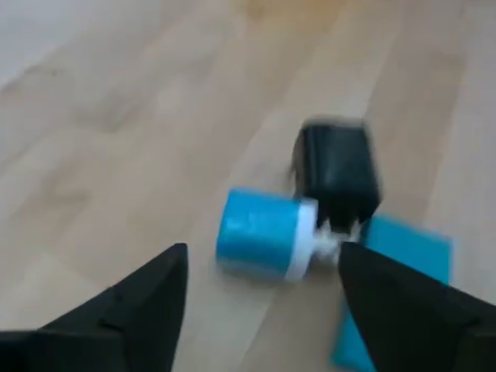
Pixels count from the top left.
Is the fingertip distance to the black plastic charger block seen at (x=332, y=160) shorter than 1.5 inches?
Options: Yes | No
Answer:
No
